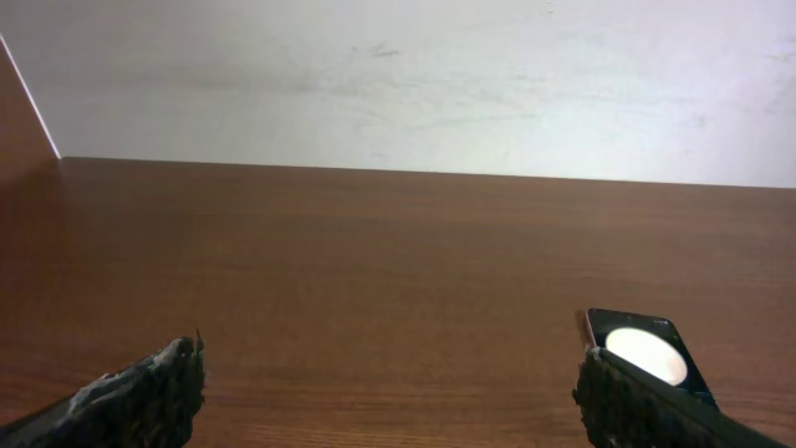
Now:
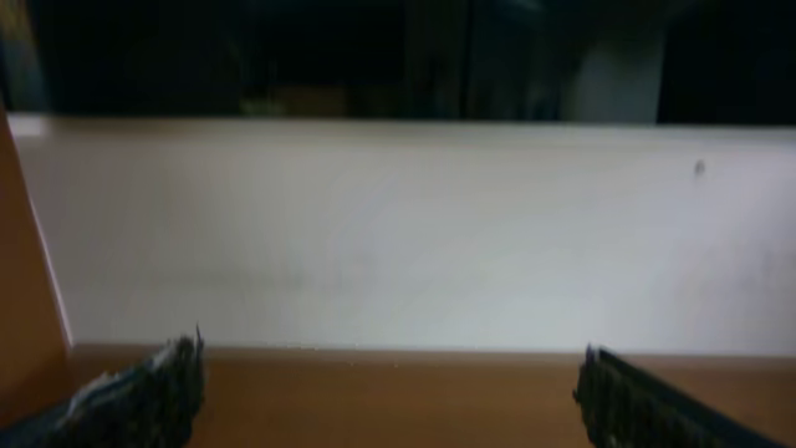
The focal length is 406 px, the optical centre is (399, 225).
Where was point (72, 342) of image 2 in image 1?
[59, 154]
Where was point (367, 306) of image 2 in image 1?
[385, 119]
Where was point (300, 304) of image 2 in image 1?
[306, 114]
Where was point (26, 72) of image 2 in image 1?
out of view
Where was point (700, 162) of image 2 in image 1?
out of view
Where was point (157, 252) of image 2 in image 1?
[133, 44]
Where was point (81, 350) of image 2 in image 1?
[70, 162]
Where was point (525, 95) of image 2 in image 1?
out of view
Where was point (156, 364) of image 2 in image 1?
on the gripper
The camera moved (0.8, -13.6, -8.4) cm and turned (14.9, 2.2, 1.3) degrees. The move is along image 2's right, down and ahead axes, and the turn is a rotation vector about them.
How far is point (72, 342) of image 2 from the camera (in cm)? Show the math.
Match in image 1: (59, 154)
Lens distortion: small
Corrected for the turn = (59, 154) rotated by (-14.9, -2.2, -1.3) degrees = (35, 268)
Shift in y = 268 − 342 = -74 px
Pixels from centre = 268 − 225 = 43 px
Depth = (focal length × move down − pixels from centre × move ahead) / shift = (406 × (-13.6) − 43 × (-8.4)) / (-74) = (-5521.6 − (-361.2)) / (-74) = -5160.4 / (-74) = 69.7 cm
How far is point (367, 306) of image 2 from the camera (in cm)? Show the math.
Match in image 1: (385, 119)
Lens distortion: small
Corrected for the turn = (385, 119) rotated by (-14.9, -2.2, -1.3) degrees = (369, 227)
Shift in y = 227 − 306 = -79 px
Pixels from centre = 227 − 225 = 2 px
Depth = (focal length × move down − pixels from centre × move ahead) / shift = (406 × (-13.6) − 2 × (-8.4)) / (-79) = (-5521.6 − (-16.8)) / (-79) = -5504.8 / (-79) = 69.7 cm
